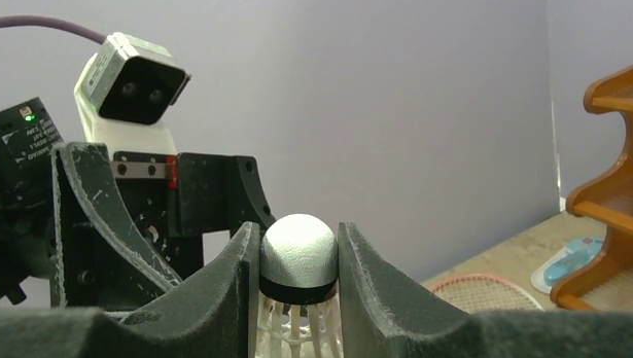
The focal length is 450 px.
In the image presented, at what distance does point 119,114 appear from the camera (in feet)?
0.792

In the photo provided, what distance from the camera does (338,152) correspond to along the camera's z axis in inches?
28.35

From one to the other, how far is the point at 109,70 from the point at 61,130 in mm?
432

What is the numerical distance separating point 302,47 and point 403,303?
615 mm

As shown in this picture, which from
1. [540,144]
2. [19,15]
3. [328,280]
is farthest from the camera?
[540,144]

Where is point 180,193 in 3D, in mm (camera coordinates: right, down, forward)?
(-79, 9, 258)

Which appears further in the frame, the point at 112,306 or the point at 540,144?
the point at 540,144

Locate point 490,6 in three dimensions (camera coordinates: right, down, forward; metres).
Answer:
(0.283, -0.280, 0.734)

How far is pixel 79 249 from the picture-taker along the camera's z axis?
19.2 cm

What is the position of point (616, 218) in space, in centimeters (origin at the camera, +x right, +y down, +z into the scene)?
(37.1, 4.9, 55.8)

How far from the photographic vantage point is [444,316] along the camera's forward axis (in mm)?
74

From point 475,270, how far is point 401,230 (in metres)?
0.142

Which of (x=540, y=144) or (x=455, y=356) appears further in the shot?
(x=540, y=144)

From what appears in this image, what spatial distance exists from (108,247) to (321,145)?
20.98 inches

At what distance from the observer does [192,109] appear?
63.0cm

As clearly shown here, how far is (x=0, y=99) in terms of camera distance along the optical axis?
558mm

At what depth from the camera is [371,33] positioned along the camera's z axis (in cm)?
68.3

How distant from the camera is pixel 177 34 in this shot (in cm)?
59.8

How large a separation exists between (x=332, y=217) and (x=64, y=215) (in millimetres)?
581

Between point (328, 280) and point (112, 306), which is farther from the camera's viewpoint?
point (112, 306)

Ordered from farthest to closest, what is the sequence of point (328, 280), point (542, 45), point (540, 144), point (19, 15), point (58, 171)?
point (540, 144)
point (542, 45)
point (19, 15)
point (58, 171)
point (328, 280)

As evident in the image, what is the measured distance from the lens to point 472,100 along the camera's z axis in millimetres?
774
